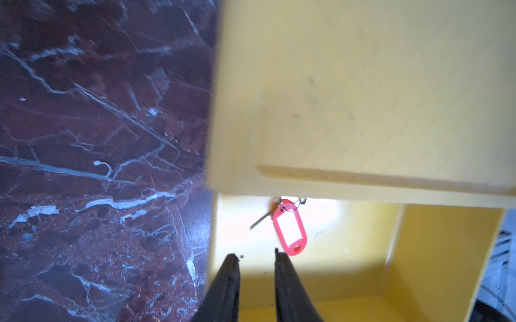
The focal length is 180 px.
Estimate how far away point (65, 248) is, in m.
0.25
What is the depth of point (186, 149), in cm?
26.7
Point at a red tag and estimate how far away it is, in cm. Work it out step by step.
Pixel: (289, 227)
Endpoints: (276, 231), (302, 222)
Size in the image = sqrt((302 - 276)^2 + (231 - 222)^2) = 28 px
Actual size ≈ 2.2 cm
Distance = focal length * actual size / size in the image = 180 * 2.2 / 28 = 14.1 cm
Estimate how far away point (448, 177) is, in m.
0.09
